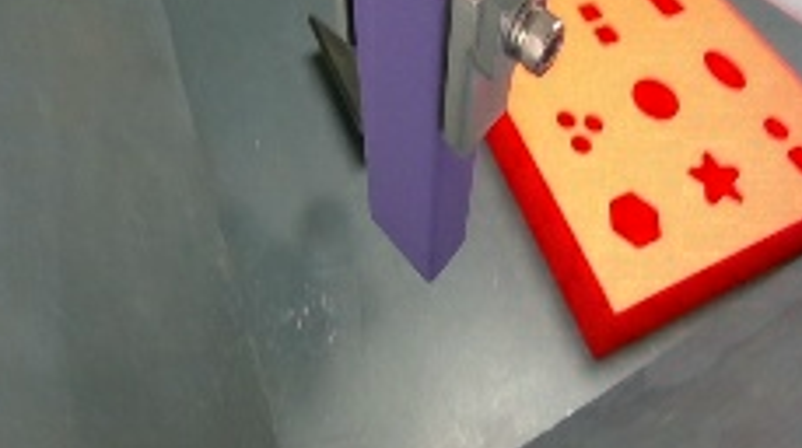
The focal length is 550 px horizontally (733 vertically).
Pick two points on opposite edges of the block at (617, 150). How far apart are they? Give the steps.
Physical size ≈ 23.6 cm
Edges: (521, 202), (784, 63)
Size in the image = √((784 − 521)² + (202 − 63)²) = 297 px
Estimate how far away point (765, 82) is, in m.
0.431
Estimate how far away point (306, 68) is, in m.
0.520
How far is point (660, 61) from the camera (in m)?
0.444
